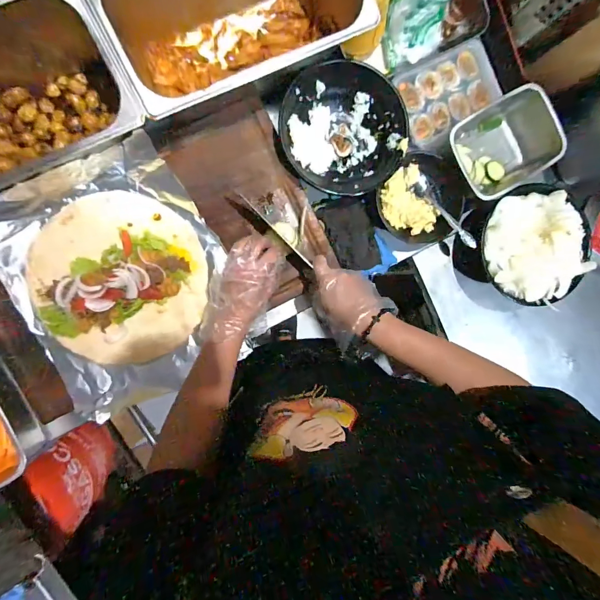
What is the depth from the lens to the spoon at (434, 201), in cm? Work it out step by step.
Opposite edges: (417, 181), (475, 249)
Actual span across the line of sight ≈ 14.6 cm
Span in pixels = √((475 − 417)² + (249 − 181)²) = 89 px
Focal length ≈ 350 px
Distance from the camera = focal length × actual span / span in pixels = 350 × 14.6 / 89 = 57.4 cm
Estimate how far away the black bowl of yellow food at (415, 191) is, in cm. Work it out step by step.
Opposite edges: (419, 150), (419, 243)
Actual span across the line of sight ≈ 15.5 cm
Span in pixels = 243 − 150 = 93 px
Distance from the camera = focal length × actual span / span in pixels = 350 × 15.5 / 93 = 58.3 cm
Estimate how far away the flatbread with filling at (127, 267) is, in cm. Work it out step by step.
Opposite edges: (25, 273), (208, 273)
Actual span across the line of sight ≈ 26.0 cm
Span in pixels = 208 − 25 = 183 px
Distance from the camera = focal length × actual span / span in pixels = 350 × 26.0 / 183 = 49.7 cm
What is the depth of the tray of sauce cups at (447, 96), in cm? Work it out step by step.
Opposite edges: (408, 121), (497, 79)
Actual span across the line of sight ≈ 16.6 cm
Span in pixels = √((497 − 408)² + (121 − 79)²) = 98 px
Distance from the camera = focal length × actual span / span in pixels = 350 × 16.6 / 98 = 59.3 cm
